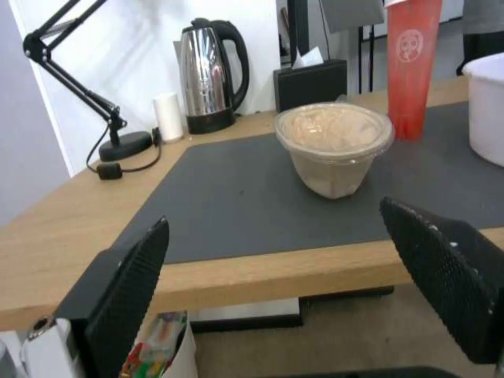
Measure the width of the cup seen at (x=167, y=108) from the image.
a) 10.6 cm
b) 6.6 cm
b)

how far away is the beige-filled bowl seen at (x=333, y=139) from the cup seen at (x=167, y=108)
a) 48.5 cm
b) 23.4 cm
a)

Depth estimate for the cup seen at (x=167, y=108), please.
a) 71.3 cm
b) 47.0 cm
a)

